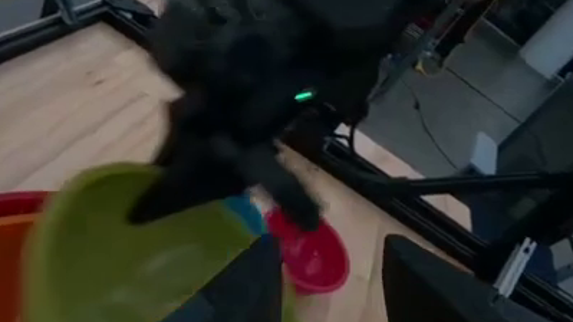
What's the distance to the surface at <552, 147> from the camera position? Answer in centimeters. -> Maybe 158.6 centimeters.
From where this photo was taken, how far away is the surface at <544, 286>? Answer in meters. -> Around 0.771 meters.
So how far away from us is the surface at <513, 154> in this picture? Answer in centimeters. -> It's roughly 162.3 centimeters from the lens.
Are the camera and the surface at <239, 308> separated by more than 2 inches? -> yes
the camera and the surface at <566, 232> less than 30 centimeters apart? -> no
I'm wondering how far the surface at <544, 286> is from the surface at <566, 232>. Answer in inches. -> Just about 5.7 inches.
